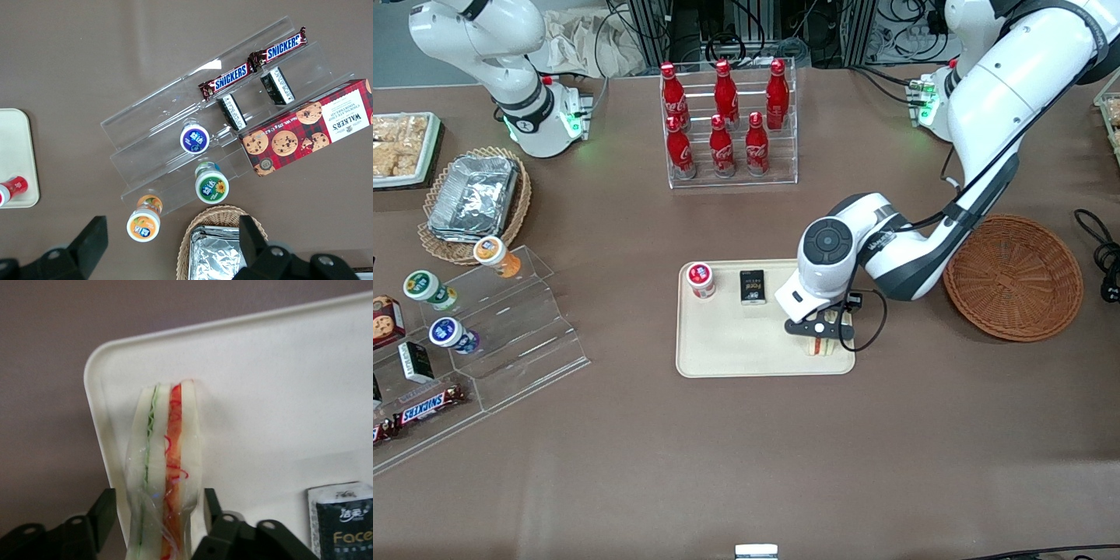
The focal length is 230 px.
Query: Depth estimate for the sandwich at 166,471, please. Measure in millimeters. Answer in a sentence.
Result: The camera is 157mm from the sandwich at 166,471.
Query: Checking: how far is pixel 256,350 from my camera right now, in millimeters? Tell me briefly.
Result: Somewhere near 193mm.
Query: Given 300mm, is pixel 146,470 nearer the camera than that? (yes/no)
Result: yes
